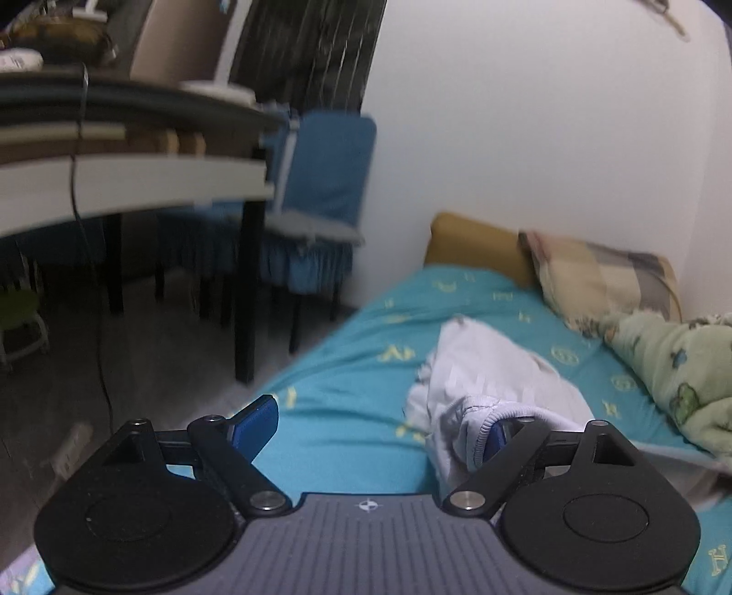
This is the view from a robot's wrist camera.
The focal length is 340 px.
Operator: The spot at x=140, y=195 and the spot at x=445, y=104: which is further from the camera?
Robot: The spot at x=445, y=104, it's more distant.
Operator: The spot at x=204, y=359 and the spot at x=454, y=335: which is further from the camera?
Robot: The spot at x=204, y=359, it's more distant.
Operator: The spot at x=207, y=115 and the spot at x=143, y=370: which is further from the camera?
Robot: The spot at x=143, y=370, it's more distant.
Operator: how far away is the spot at x=217, y=478 from the camera in this shot
Robot: I'd estimate 3 inches.
